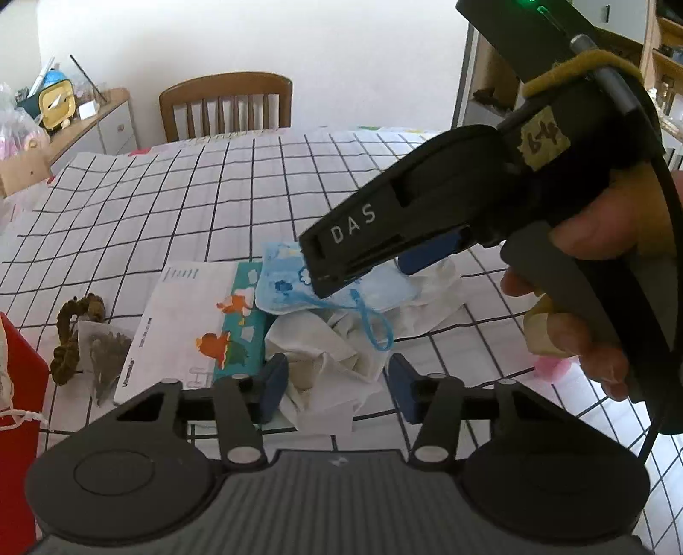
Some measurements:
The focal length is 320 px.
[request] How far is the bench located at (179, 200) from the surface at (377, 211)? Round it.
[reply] They're about 29 cm apart.
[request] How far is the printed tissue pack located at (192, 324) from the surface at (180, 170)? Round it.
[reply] They're about 28 cm apart.
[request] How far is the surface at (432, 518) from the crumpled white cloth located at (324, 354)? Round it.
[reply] They're about 12 cm apart.
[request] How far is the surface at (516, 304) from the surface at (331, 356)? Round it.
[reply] They're about 16 cm apart.
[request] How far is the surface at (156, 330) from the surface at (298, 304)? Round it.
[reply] They're about 9 cm apart.
